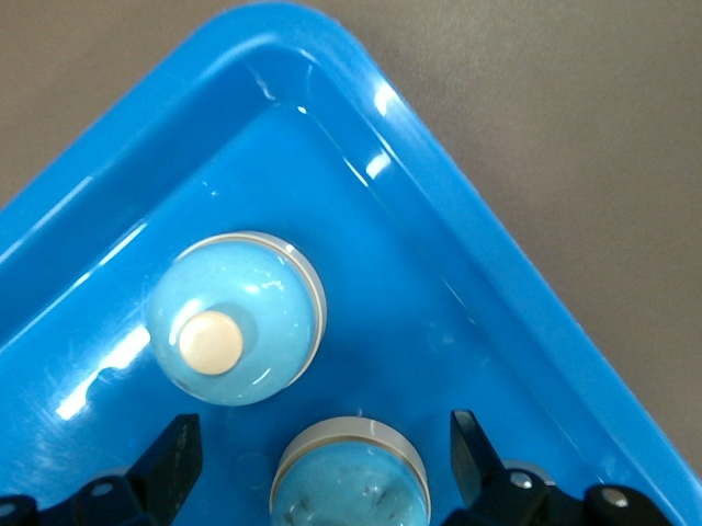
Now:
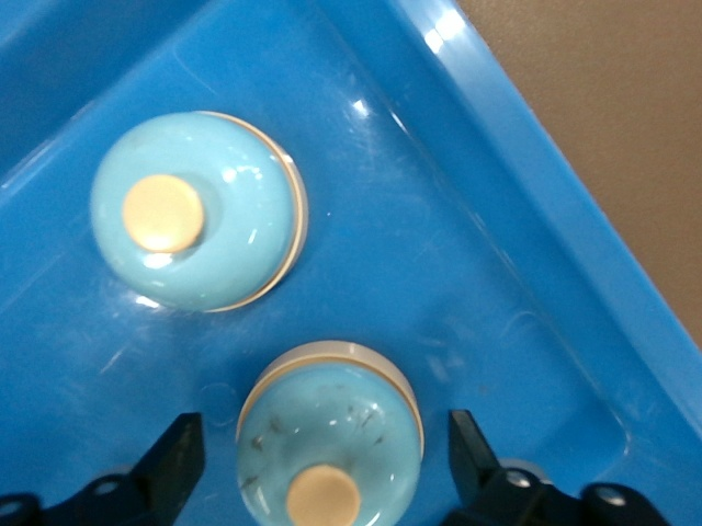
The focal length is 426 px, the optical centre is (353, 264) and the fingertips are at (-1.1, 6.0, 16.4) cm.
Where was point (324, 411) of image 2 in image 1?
[345, 492]
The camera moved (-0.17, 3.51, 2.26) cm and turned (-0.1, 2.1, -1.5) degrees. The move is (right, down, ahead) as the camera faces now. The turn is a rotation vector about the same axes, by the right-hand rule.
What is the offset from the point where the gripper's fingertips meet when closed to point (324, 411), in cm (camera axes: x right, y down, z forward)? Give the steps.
Match in image 1: (345, 492)
Lens distortion: small
Without the rotation = (345, 492) rotated by (0.1, -2.1, 1.5) degrees = (323, 491)
Disparity in y = 491 - 411 = 80 px
Pixels from centre = 491 - 264 = 227 px
Depth = (focal length * move down - pixels from centre * move ahead) / disparity = (426 * 3.51 - 227 * 2.26) / 80 = (1495.26 - 513.02) / 80 = 982.24 / 80 = 12.3 cm
Right of the camera = (x - centre x) * depth / focal length = (324 - 353) * 12.3 / 426 = -0.8 cm
Down from the camera = (y - centre y) * depth / focal length = (411 - 264) * 12.3 / 426 = 4.2 cm
Offset = (right, down, depth) - fingertips = (-0.8, 4.2, 12.3) - (-1.1, 6.0, 16.4) = (0.3, -1.8, -4.1) cm
Is that point where the fingertips would close? no
